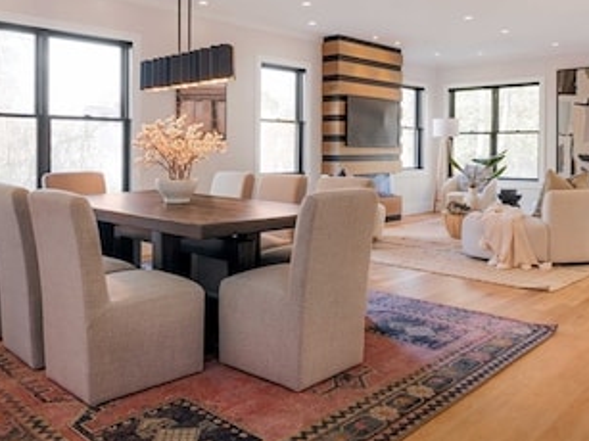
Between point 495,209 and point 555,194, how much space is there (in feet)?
2.00

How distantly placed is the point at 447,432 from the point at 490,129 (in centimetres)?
826

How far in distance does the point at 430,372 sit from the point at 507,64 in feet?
25.7

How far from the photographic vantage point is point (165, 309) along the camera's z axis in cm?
278

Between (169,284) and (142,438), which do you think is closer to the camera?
(142,438)

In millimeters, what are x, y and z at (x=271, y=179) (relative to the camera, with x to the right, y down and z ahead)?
(-183, -372, 4721)

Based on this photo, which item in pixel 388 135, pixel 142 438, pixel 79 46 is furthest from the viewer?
pixel 388 135

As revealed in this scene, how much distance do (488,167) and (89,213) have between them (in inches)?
258

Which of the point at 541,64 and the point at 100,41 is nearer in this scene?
the point at 100,41

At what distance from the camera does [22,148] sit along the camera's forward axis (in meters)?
5.36

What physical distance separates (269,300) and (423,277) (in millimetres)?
2664

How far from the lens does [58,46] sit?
17.9ft

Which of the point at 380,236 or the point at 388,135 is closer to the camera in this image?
the point at 380,236

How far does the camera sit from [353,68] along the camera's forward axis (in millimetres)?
7797

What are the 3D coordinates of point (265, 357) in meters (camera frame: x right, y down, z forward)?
(-0.13, 0.66, 2.84)

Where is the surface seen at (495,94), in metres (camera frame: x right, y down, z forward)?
(3.67, -2.29, 9.55)

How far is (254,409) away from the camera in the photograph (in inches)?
102

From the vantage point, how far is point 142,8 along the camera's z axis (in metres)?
5.85

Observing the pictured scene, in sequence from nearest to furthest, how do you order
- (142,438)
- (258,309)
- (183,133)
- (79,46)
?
(142,438) → (258,309) → (183,133) → (79,46)

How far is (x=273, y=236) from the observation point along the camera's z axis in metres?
4.57

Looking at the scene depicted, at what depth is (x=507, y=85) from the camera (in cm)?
933

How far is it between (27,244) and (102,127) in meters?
3.11

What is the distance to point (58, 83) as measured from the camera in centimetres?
550
